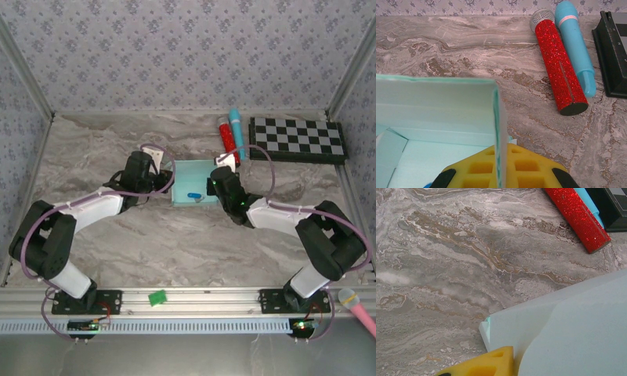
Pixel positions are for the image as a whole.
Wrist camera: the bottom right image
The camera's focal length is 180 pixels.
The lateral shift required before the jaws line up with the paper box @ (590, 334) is 2.4 centimetres right.
